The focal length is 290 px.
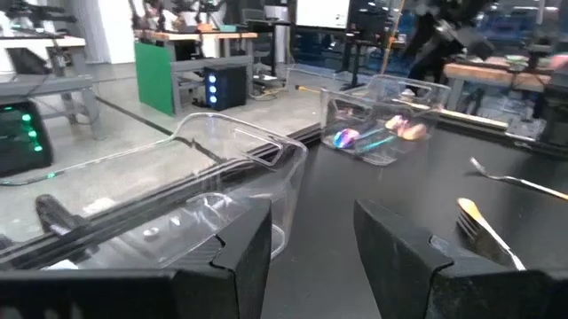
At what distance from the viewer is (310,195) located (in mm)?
395

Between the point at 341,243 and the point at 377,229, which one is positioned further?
the point at 341,243

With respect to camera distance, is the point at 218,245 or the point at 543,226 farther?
the point at 543,226

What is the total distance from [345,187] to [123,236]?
286mm

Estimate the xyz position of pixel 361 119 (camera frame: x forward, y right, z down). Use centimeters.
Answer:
(48.3, 12.6, -7.3)

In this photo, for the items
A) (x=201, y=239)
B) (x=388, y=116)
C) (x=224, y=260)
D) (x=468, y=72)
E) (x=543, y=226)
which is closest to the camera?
(x=224, y=260)

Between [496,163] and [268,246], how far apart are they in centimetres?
56.2

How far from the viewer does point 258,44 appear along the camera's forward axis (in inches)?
156.71

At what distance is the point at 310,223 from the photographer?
1.122ft

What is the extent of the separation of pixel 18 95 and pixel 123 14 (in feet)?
10.277

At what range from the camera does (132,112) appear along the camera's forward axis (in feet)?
10.433

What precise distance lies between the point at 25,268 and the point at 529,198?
0.603m

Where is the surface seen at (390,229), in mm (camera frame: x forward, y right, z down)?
(77, 28, 18)

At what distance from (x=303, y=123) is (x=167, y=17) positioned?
1.845m

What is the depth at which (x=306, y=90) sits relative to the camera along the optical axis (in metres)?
4.251

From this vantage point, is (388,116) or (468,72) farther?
(468,72)

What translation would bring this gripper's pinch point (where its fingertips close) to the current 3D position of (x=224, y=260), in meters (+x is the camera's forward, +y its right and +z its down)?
(-0.048, -0.024, 0.002)

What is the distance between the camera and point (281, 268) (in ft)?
0.918

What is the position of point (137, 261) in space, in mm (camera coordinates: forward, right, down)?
(268, -141, 94)

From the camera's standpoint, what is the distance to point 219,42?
357.7cm

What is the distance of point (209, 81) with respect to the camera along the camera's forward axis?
3.169 metres

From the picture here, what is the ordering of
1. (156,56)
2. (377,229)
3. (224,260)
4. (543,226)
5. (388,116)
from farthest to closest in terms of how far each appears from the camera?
1. (156,56)
2. (388,116)
3. (543,226)
4. (377,229)
5. (224,260)

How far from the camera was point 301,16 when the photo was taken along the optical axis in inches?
194.40

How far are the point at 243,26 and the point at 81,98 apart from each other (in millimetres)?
2011

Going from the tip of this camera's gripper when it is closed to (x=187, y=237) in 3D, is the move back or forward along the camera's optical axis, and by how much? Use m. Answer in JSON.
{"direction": "forward", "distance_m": 0.195}

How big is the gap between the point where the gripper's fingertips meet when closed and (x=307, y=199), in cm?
27.8

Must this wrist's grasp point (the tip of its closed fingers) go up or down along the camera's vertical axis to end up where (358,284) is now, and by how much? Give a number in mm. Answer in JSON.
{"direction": "down", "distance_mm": 94}
